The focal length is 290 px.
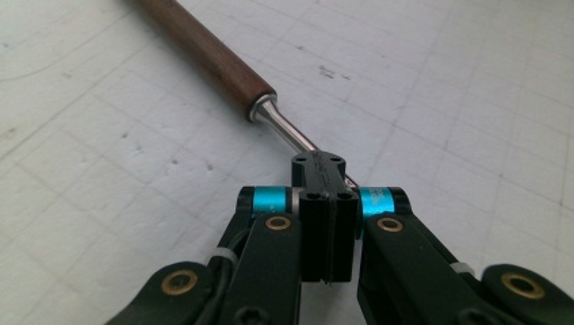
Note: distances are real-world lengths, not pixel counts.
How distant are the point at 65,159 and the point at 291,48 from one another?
0.112 meters

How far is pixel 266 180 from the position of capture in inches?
4.46

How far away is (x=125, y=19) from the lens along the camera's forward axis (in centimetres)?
15.4

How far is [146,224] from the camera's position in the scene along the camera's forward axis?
0.103m

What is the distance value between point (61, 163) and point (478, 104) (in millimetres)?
182

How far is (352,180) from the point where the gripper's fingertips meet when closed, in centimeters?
1.6

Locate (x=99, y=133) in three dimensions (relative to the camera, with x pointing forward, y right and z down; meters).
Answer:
(0.119, -0.077, -0.012)

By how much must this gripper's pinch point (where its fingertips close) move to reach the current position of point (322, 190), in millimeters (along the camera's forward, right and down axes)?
(-37, 0, 0)

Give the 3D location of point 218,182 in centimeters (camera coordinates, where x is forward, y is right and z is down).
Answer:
(11.2, -2.6, 0.7)

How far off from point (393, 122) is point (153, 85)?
10.9cm

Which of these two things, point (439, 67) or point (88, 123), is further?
point (439, 67)

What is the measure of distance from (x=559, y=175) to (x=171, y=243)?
0.157 m

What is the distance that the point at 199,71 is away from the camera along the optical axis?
0.433 feet

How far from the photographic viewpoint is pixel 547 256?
0.105 metres

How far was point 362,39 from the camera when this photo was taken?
15.6 centimetres

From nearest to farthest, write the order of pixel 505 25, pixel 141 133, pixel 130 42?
pixel 141 133, pixel 130 42, pixel 505 25

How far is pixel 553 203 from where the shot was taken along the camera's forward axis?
0.116 metres

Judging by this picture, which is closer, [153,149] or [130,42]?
[153,149]

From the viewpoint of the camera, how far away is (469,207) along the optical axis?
0.113 meters

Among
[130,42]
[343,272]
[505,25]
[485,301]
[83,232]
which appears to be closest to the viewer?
[485,301]

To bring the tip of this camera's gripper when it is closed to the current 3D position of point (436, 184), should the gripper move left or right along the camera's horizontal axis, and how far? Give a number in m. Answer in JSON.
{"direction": "right", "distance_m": 0.050}

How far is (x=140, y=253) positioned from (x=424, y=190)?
10.6cm

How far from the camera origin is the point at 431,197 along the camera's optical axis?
114 millimetres

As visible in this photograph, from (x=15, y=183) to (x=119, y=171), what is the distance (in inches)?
1.43

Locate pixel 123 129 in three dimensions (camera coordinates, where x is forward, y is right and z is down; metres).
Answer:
(0.121, -0.068, -0.014)

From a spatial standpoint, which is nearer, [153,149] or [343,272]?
[343,272]

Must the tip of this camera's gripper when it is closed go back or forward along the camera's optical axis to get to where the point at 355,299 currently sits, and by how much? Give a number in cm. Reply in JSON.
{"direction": "back", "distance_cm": 1.9}
